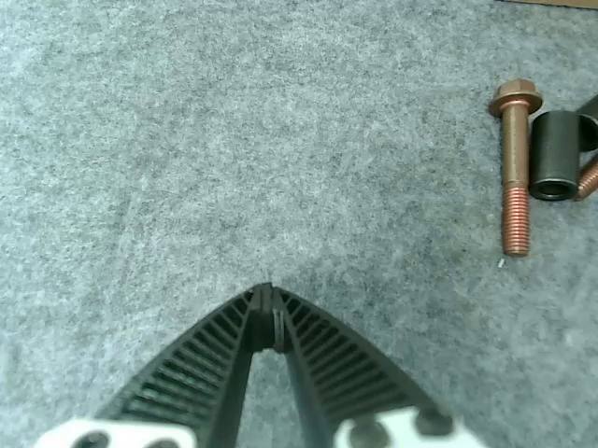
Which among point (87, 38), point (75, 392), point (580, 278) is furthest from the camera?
point (87, 38)

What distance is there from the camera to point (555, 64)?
7.99 inches

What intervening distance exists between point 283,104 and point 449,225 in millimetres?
89

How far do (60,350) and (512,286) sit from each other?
0.17m

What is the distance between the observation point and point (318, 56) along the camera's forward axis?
198 millimetres

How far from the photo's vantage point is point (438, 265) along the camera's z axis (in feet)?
0.55

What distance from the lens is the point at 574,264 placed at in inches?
6.72

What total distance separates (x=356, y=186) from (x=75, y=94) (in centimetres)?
12.9

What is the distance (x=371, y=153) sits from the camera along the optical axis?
0.18 meters

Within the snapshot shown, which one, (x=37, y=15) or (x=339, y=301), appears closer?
(x=339, y=301)

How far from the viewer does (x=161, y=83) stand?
189mm

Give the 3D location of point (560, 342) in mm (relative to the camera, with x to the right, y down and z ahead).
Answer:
(99, 45, 160)

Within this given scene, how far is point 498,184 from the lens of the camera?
0.18 m

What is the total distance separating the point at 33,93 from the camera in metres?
0.18

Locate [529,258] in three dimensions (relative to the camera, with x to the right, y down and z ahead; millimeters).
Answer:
(93, 14, 171)

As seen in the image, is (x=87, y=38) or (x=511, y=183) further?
(x=87, y=38)

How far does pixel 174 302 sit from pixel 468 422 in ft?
0.38
